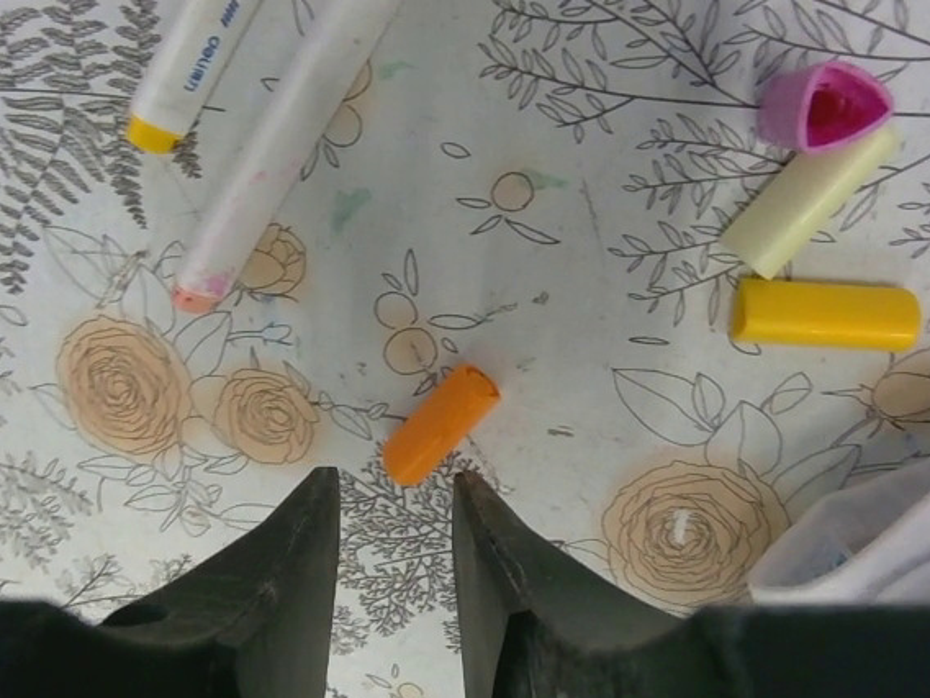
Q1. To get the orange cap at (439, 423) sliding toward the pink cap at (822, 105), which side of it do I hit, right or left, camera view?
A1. Left

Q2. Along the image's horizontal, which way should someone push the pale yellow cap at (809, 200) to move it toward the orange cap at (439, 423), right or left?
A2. Left

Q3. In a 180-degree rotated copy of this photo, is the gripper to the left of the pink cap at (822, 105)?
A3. No

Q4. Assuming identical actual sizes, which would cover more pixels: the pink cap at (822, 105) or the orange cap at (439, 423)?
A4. The pink cap

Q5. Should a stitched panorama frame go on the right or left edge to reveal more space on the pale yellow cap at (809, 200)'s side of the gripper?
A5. Right

